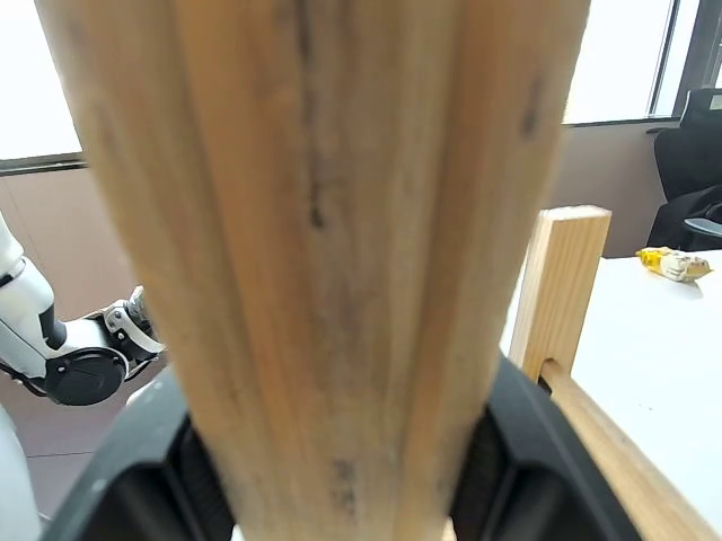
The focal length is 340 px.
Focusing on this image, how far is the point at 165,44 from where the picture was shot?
3.4 centimetres

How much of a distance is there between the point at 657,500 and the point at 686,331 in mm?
480

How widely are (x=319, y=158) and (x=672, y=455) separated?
44.2cm

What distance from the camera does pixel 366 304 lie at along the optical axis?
0.046 meters

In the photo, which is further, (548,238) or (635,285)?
(635,285)

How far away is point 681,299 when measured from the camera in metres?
0.548

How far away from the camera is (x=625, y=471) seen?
0.152m

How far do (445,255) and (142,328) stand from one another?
41.9cm

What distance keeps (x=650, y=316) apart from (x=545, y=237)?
46.5cm

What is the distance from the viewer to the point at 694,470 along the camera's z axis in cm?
29.8

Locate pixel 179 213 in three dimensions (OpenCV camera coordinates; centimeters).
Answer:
(-2.0, -0.9, 4.1)

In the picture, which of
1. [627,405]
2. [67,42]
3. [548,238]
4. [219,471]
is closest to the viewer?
[67,42]

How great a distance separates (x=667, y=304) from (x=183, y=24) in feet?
2.362

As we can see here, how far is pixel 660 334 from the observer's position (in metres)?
0.473

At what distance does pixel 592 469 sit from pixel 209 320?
0.200 ft

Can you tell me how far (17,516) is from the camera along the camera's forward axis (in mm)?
220

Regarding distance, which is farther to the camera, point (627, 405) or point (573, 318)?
point (627, 405)

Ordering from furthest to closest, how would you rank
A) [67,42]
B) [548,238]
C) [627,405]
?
[627,405] → [548,238] → [67,42]

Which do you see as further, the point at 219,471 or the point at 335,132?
the point at 219,471

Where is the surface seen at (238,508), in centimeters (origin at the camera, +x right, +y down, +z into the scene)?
(-2.2, 4.4, 6.9)

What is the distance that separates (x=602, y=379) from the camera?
1.335ft

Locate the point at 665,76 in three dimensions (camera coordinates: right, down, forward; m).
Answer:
(1.410, -0.958, 1.505)

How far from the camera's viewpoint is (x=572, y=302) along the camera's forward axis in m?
0.209
